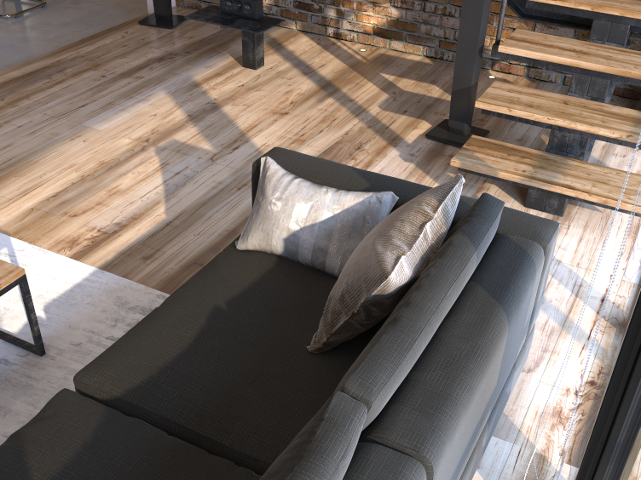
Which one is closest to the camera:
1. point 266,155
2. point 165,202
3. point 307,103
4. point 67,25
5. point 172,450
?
point 172,450

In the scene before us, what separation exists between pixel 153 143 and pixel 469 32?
5.46 ft

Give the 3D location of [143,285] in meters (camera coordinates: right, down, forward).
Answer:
(-0.67, 0.17, 2.87)

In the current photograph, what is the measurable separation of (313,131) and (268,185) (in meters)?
1.74

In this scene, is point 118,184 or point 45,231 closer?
point 45,231

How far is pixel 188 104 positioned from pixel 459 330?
2.92 metres

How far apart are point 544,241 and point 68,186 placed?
226cm

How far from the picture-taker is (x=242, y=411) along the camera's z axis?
1.85m

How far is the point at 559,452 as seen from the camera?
2228mm

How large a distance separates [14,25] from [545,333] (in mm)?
4964

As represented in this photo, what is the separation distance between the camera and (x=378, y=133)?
13.4 ft

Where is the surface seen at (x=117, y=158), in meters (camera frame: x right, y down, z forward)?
(-0.99, -0.39, 3.75)

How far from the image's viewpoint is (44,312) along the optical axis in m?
2.72

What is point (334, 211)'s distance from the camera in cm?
227

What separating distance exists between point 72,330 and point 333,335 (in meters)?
1.10

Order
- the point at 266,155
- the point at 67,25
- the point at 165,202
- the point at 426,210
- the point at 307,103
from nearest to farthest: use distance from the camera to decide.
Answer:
the point at 426,210 < the point at 266,155 < the point at 165,202 < the point at 307,103 < the point at 67,25

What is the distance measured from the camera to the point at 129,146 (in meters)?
3.86

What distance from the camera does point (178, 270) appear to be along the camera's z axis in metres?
2.97

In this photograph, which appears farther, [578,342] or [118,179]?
[118,179]

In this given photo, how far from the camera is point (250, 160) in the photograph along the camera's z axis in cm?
377

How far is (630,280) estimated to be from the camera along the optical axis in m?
2.99

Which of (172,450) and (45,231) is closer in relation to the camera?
(172,450)

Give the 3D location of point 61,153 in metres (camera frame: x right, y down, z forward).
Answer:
(-1.27, -0.42, 3.77)
